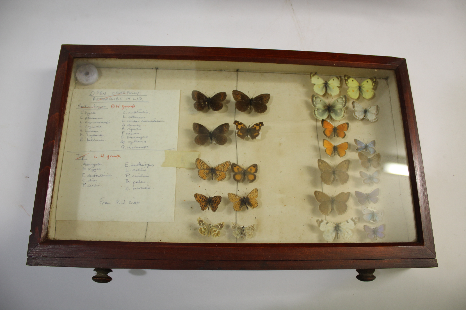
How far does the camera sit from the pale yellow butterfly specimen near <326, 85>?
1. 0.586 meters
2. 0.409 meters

2.

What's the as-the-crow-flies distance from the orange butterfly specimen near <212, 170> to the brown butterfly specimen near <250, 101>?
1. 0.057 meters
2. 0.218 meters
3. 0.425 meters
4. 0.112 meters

4.

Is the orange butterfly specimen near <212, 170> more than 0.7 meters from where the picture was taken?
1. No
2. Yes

1.

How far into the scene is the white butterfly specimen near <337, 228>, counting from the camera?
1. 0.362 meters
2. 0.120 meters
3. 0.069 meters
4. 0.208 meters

1.

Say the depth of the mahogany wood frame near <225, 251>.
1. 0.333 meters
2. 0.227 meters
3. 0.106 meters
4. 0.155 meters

1.

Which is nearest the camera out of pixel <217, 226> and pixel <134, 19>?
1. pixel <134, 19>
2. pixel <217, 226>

2.

